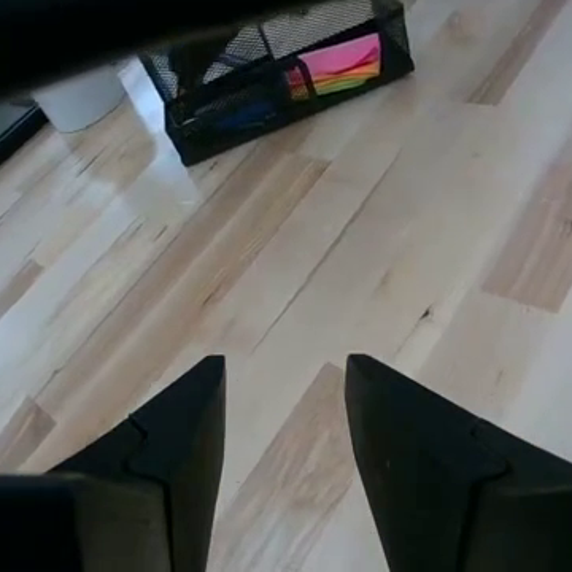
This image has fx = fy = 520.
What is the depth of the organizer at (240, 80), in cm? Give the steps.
Physical size ≈ 20.6 cm
Opposite edges: (166, 109), (405, 29)
Apparent size = √((405 - 166)² + (109 - 29)²) = 252 px
Distance from the camera = focal length × physical size / apparent size = 520 × 20.6 / 252 = 42.5 cm
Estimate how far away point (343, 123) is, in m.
0.409
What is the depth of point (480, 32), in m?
0.419
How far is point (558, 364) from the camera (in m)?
0.235
